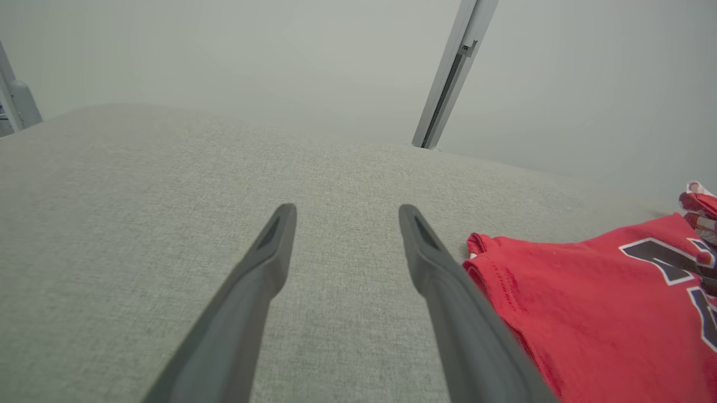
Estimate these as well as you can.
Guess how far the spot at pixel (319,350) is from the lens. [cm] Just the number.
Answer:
15.0
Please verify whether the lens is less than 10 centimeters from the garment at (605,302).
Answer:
no
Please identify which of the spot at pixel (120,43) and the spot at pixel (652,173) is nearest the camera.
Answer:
spot at pixel (120,43)
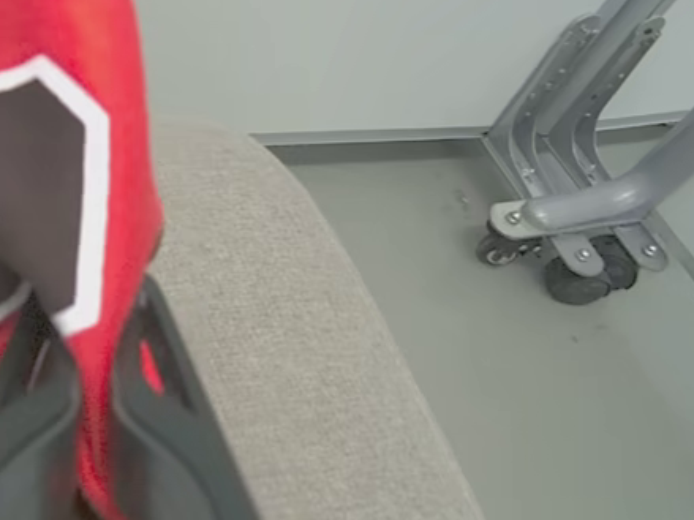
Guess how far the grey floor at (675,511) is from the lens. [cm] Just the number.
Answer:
76.6
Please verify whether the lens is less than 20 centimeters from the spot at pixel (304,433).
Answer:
no
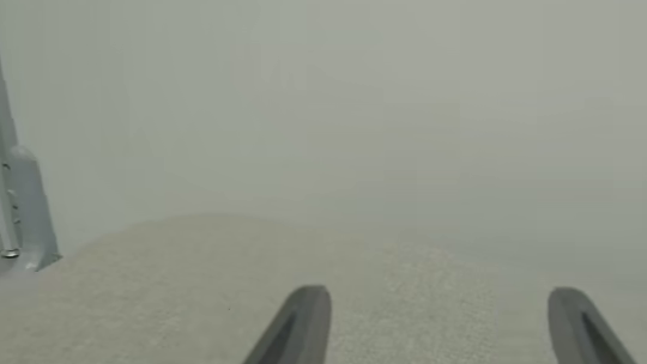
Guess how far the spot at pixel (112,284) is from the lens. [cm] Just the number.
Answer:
38.0
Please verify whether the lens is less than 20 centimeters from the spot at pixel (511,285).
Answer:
no
